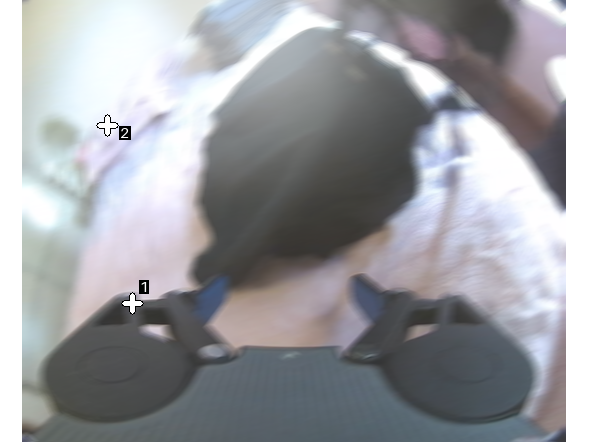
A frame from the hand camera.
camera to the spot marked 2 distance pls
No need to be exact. 92 cm
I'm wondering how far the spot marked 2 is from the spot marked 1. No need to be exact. 129 cm
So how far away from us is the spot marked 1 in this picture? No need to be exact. 8 cm
